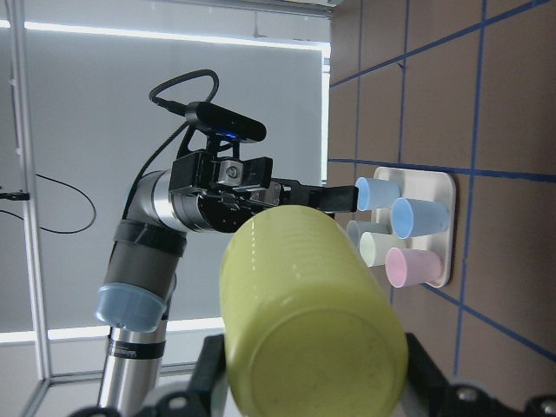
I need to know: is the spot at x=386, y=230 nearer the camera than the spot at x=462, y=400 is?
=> No
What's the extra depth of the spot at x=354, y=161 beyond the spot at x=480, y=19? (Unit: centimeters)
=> 49.7
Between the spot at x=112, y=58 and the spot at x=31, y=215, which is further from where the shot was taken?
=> spot at x=112, y=58
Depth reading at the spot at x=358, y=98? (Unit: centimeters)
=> 111.5
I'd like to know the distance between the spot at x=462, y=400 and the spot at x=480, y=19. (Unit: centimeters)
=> 71.3
